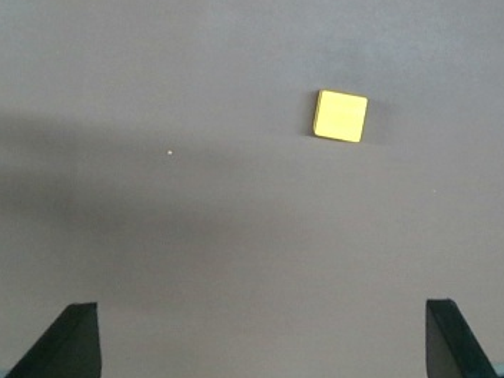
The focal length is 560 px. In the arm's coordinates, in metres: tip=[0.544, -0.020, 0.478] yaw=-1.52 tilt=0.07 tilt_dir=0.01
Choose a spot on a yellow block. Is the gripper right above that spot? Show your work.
Yellow block: pixel (340, 113)
Where the gripper would land: (285, 142)
Offset right in the picture ~ 0.060 m
Offset up in the picture ~ 0.034 m
Picture right, in the arm's axes = (cos(yaw), sin(yaw)) = (cos(-1.52), sin(-1.52)) = (0.051, -0.999)
Picture up, in the arm's axes = (-sin(yaw), cos(yaw)) = (0.999, 0.051)
Move = offset right * picture right + offset up * picture up = 0.060 * (0.051, -0.999) + 0.034 * (0.999, 0.051) = (0.037, -0.058) m
New position = tip + move = (0.544, -0.020) + (0.037, -0.058) = (0.581, -0.078) m
Distance to move = sqrt(0.037**2 + (-0.058)**2) = 0.069 m
Lined up (within 0.02 m)? 0.069 >= 0.02, so no
